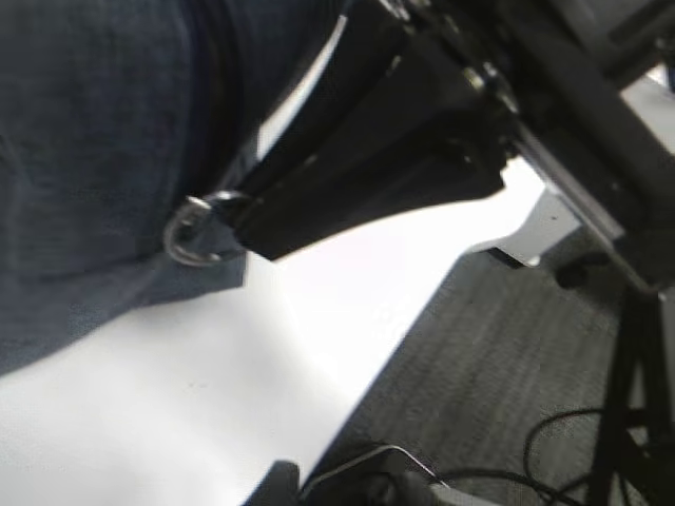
Input: Along the viewing direction, how far away is the spot at pixel (142, 378) in inches? Leave out the unit.
Output: 9.4
Input: I'd like to know the distance between the spot at pixel (385, 271) and the spot at pixel (328, 338). I need it in inches. Leave out the unit.
Output: 1.9
Input: The spot at pixel (328, 338) is how far from the camera in inches? Leave out the unit.
Output: 10.3
